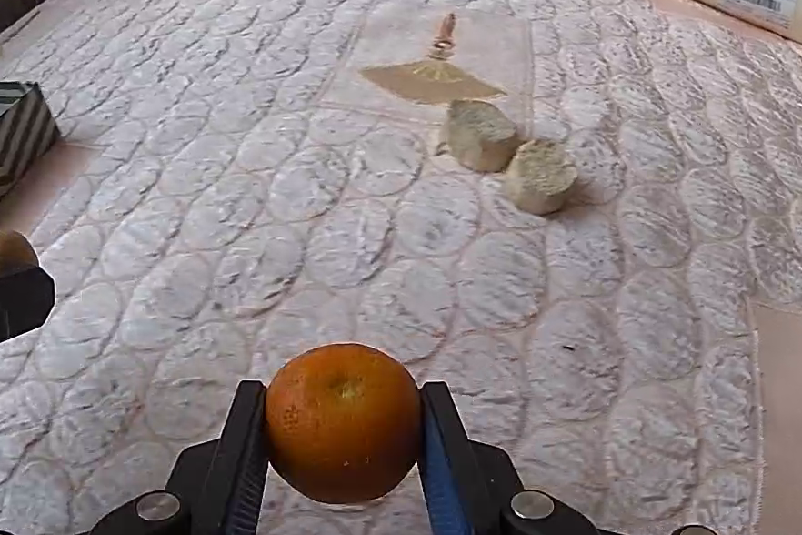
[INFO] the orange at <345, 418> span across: 3 centimeters
